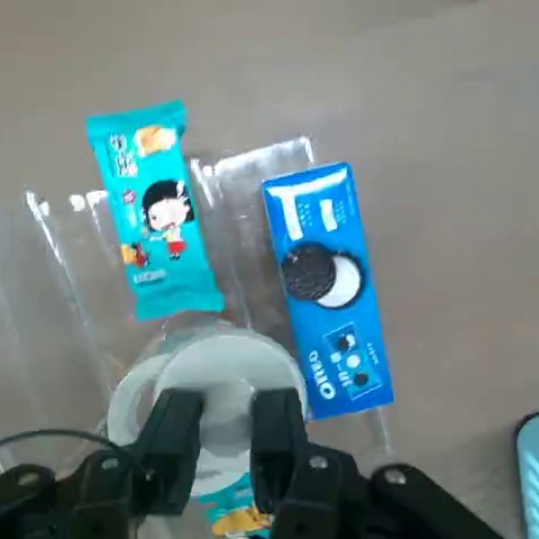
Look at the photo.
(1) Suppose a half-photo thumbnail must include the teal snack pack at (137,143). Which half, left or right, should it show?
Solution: left
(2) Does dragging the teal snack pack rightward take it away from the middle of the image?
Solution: no
